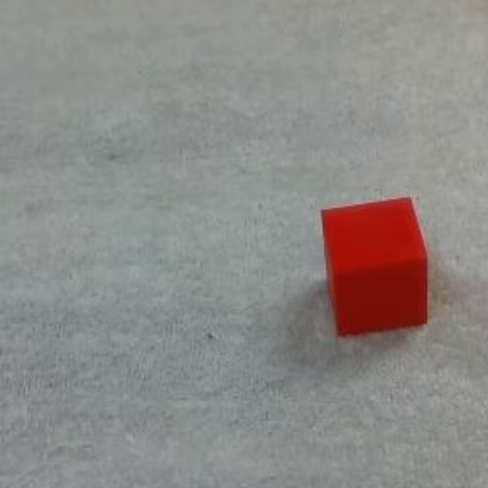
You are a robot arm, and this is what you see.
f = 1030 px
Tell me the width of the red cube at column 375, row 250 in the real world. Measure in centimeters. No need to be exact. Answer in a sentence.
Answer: A gripper closing on the red cube at column 375, row 250 needs an opening of about 4 cm.
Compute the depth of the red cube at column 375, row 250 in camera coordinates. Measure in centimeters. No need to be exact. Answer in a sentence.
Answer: The red cube at column 375, row 250 lies at roughly 41 cm from the camera.
